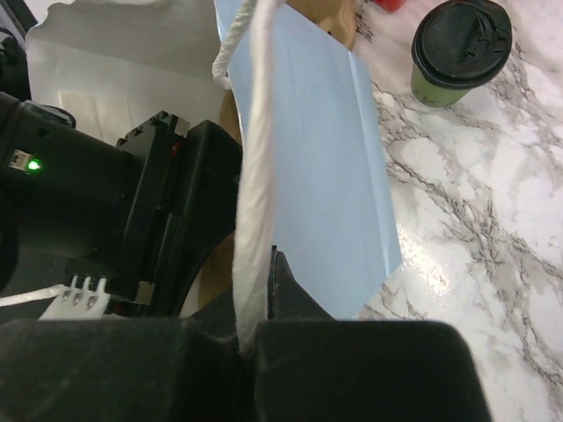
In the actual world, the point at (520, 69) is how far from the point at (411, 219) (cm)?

~22.8cm

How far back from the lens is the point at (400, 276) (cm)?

~44.0cm

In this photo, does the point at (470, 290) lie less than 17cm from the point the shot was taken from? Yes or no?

no

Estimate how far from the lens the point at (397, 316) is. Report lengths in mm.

~439mm

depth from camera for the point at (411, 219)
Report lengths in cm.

~44.0cm

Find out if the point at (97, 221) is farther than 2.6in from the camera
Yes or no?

yes

